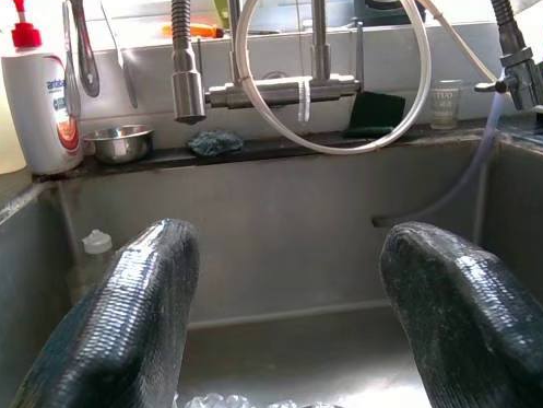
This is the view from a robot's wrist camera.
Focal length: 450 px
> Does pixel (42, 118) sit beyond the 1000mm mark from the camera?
no
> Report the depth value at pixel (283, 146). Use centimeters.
53.4
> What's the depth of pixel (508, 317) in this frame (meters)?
0.061
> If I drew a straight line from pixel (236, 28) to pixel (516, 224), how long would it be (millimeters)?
393
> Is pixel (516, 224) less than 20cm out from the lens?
no
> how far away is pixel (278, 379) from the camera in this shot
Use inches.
19.5
